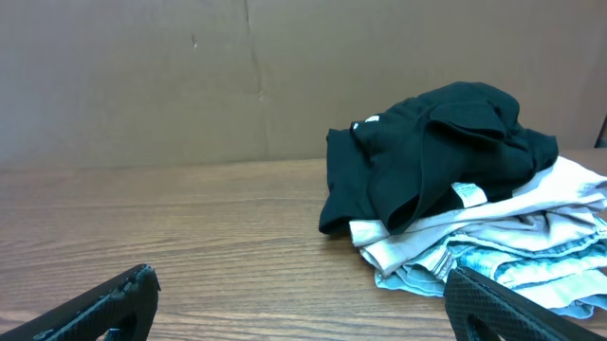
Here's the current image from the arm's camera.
Question: Is pixel (x=132, y=299) further back in the scene than pixel (x=384, y=229)?
Answer: no

Question: Could you check if pixel (x=328, y=15) is closer to the camera than 40 centimetres?
Answer: no

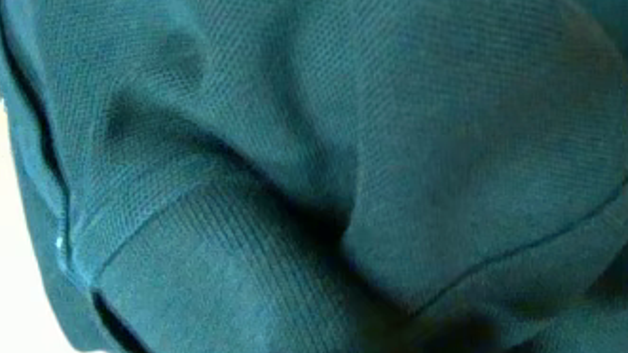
Question: Is pixel (x=118, y=297) further back in the scene than pixel (x=342, y=23)?
Answer: yes

Question: Could you check if pixel (x=429, y=245) is closer to the camera than 20 centimetres?
Answer: yes

